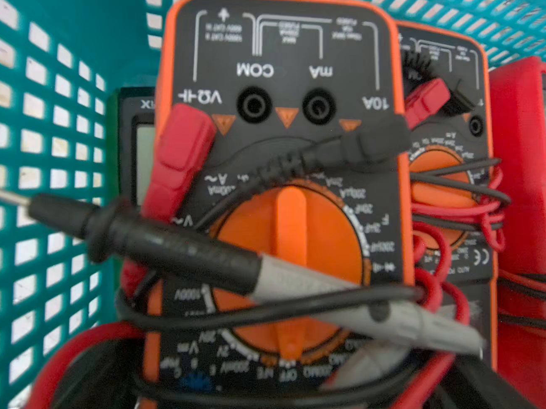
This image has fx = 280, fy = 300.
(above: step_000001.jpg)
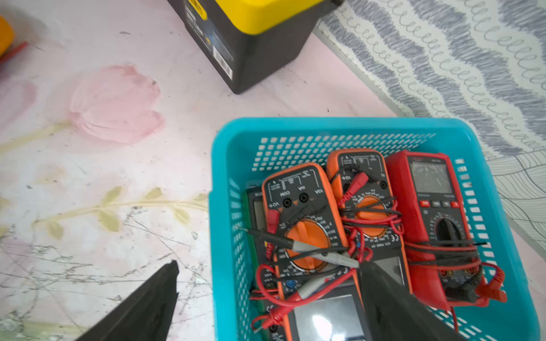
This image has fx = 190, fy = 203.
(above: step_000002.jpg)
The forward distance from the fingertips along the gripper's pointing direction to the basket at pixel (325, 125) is 13.8cm.
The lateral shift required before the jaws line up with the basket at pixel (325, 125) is 6.0cm to the right.
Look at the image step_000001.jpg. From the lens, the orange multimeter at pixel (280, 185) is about 7.4cm away.
